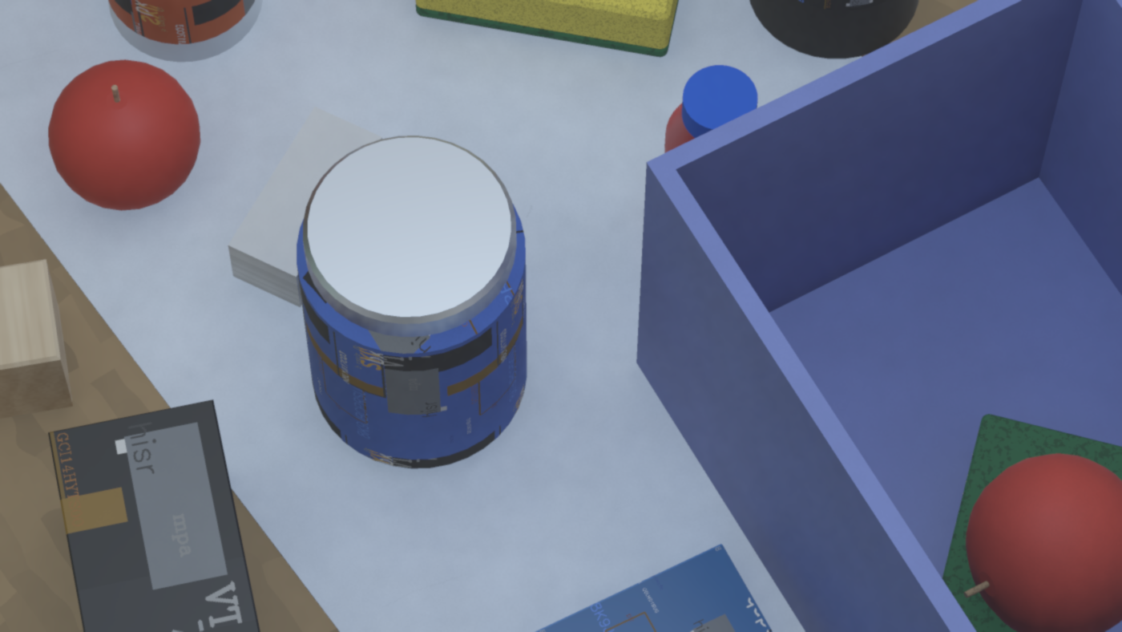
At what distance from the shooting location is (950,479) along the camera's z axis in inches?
58.39

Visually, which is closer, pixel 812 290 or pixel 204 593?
pixel 204 593

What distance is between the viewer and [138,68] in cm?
151.1

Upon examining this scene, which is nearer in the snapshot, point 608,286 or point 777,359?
point 777,359

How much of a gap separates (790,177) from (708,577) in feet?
0.536

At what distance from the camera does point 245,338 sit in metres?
1.514

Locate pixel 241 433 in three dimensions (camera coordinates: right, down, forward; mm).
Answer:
(-131, 48, 1494)

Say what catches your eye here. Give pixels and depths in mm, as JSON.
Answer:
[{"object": "jar", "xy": [414, 301], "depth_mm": 1374}]

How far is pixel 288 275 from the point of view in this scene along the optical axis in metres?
1.499

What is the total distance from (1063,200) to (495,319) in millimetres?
279

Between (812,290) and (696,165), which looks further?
(812,290)

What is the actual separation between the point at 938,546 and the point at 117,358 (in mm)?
348

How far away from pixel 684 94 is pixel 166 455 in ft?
0.821

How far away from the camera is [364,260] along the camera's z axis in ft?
4.534

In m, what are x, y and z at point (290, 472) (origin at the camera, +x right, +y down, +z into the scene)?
(-0.110, 0.064, 1.487)

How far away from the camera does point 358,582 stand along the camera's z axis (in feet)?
4.806

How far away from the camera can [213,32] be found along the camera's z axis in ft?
5.113

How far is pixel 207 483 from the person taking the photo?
1.408 metres
